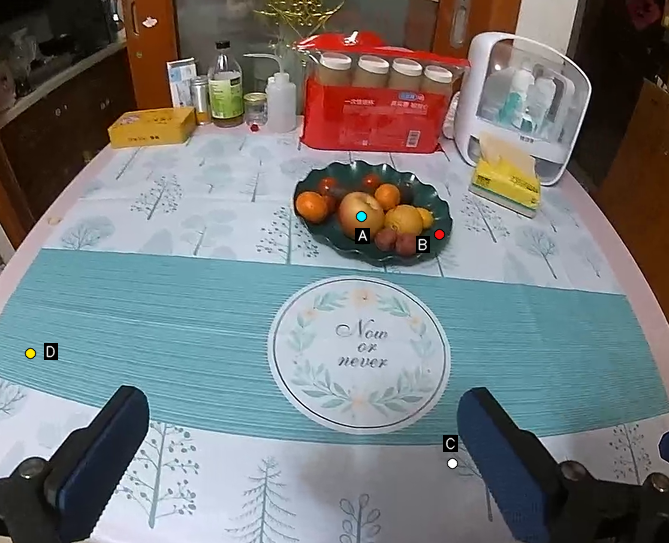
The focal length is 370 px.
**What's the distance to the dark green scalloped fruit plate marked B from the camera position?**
The dark green scalloped fruit plate marked B sits 519 mm from the camera.

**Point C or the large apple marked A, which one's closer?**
Of the large apple marked A and point C, the one in front from the camera's view is point C.

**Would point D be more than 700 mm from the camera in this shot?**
No

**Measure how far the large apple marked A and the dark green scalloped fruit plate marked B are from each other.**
The actual distance between the large apple marked A and the dark green scalloped fruit plate marked B is close to 128 mm.

